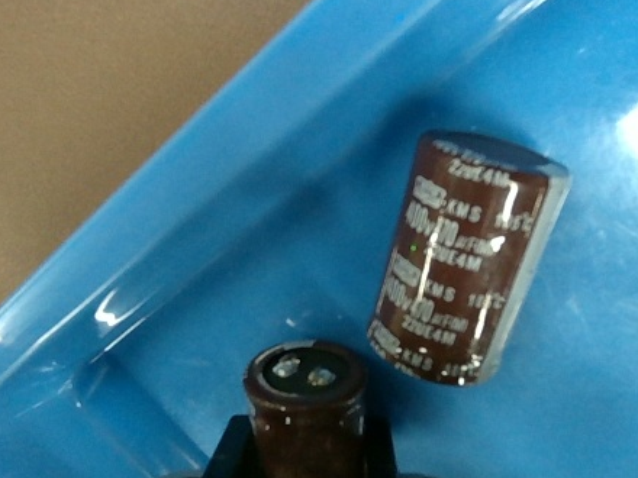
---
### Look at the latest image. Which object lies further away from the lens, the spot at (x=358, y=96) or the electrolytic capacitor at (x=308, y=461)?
electrolytic capacitor at (x=308, y=461)

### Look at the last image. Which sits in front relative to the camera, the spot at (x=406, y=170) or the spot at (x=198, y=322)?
spot at (x=406, y=170)

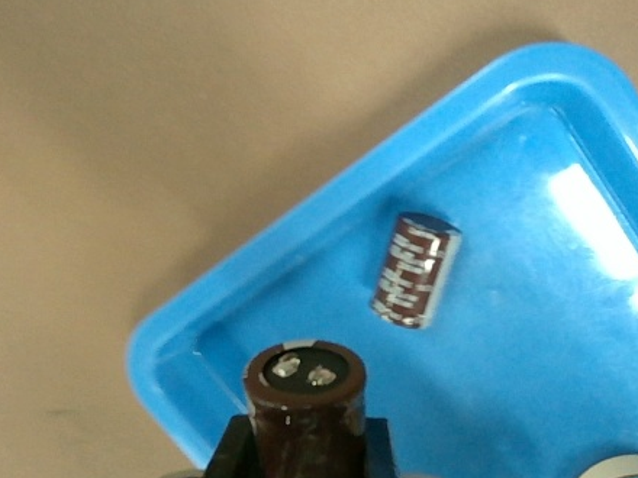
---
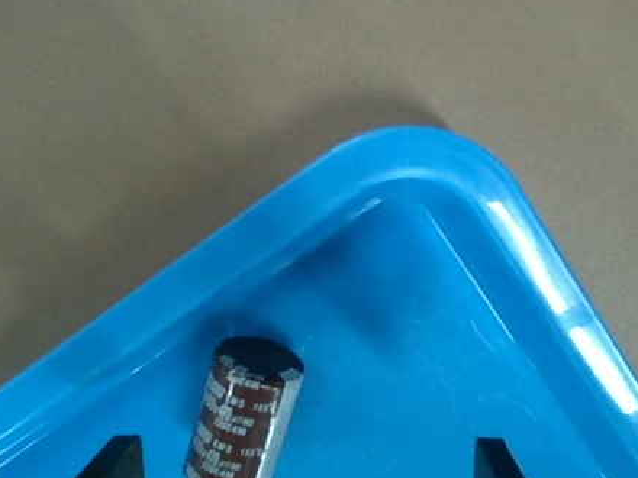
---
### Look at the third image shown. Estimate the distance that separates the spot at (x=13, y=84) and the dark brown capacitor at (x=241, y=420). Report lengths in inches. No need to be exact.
5

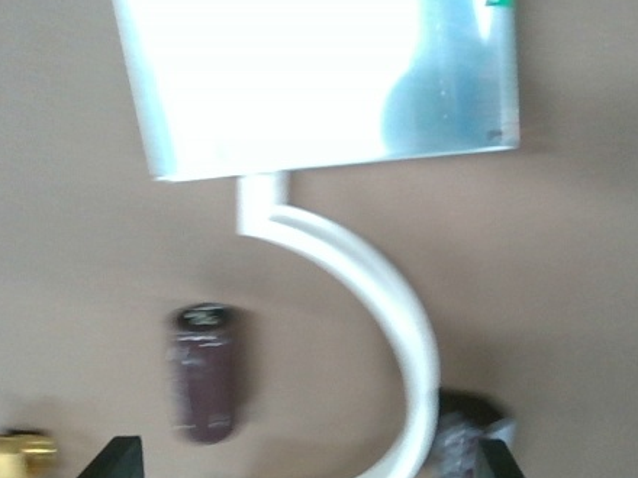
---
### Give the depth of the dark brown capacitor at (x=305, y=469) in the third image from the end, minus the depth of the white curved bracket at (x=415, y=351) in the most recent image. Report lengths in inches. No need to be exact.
-4

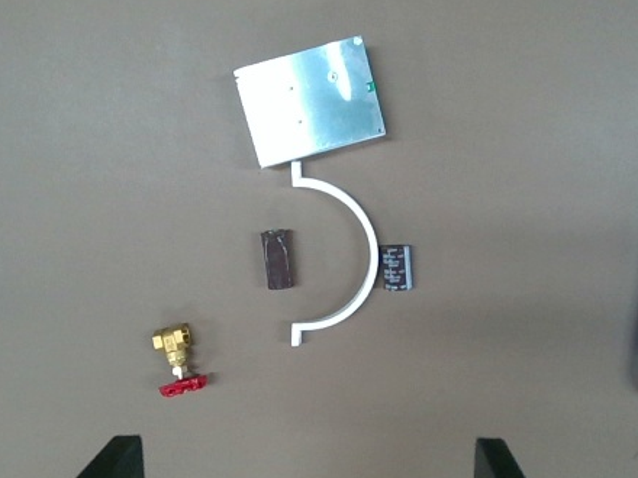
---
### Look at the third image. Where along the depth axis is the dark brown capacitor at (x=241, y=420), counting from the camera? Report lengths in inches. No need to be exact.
7

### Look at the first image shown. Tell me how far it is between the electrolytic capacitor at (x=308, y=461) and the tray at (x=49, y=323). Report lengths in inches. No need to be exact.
3

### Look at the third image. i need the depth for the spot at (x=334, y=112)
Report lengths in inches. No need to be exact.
7

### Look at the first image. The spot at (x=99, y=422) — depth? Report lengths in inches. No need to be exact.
7

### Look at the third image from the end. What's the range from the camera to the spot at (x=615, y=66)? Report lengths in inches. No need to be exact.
7

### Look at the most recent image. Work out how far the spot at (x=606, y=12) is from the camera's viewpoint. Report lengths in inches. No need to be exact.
22

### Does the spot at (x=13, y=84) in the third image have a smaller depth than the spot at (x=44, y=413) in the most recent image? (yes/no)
Yes

